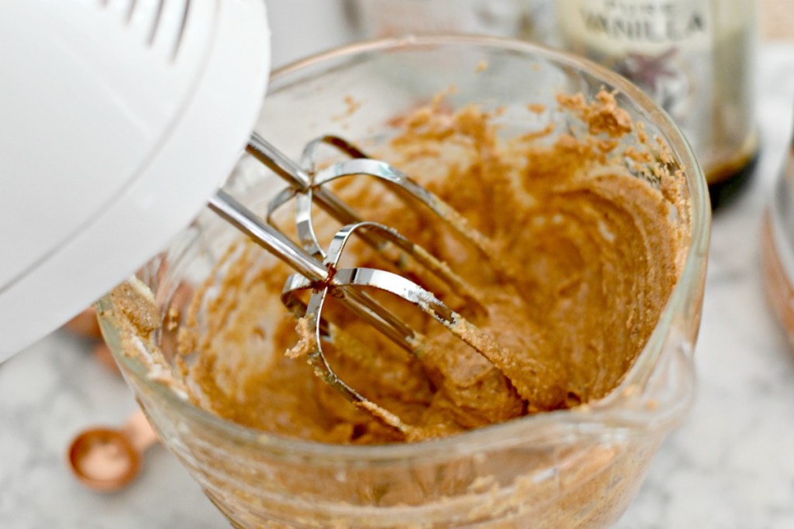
Query: how wide is the glass bowl rim, more than 3.6 in?
Result: yes
Query: how wide is the copper measuring spoon, more than 3 in?
Result: no
Query: how wide is the metal beater located at (352, 278), more than 1.2 in?
Result: yes
Query: how far the metal beater located at (352, 278) from the copper measuring spoon located at (111, 454)
Round it. Answer in a sentence.
Result: It's about 6 in.
